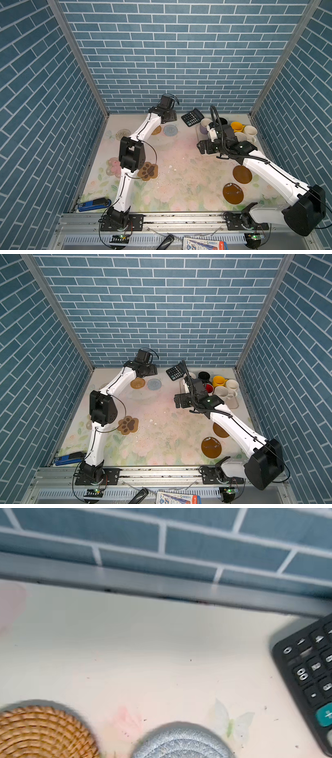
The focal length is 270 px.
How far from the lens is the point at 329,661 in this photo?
0.796 ft

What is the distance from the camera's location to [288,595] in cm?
31.0

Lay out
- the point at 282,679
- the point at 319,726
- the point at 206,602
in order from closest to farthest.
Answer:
the point at 319,726, the point at 282,679, the point at 206,602

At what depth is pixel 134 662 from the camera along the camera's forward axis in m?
0.26

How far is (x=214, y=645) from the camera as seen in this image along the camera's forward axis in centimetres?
26.6

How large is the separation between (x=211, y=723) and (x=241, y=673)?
0.182ft

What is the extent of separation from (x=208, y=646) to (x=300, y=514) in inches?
5.05

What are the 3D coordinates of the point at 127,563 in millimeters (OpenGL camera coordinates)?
(-35, 62, -310)

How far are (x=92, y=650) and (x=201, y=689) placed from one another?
0.10 meters

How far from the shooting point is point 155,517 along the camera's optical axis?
257 millimetres

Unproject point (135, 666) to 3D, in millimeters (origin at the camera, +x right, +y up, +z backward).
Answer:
(-26, -29, -253)

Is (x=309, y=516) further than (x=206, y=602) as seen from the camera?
No

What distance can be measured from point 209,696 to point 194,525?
0.14 m

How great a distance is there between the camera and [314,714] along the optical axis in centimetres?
23.0

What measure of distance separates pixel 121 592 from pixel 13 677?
4.55 inches

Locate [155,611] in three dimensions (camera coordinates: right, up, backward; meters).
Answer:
(-0.007, 0.016, -0.276)

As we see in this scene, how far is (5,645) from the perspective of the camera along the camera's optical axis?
254 millimetres

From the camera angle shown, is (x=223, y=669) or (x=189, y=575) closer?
(x=223, y=669)

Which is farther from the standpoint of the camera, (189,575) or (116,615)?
(189,575)

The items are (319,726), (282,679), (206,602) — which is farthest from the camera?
(206,602)

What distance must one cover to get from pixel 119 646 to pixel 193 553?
0.11 m

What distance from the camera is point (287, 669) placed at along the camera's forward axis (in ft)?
0.80

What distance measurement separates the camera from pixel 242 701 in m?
0.24
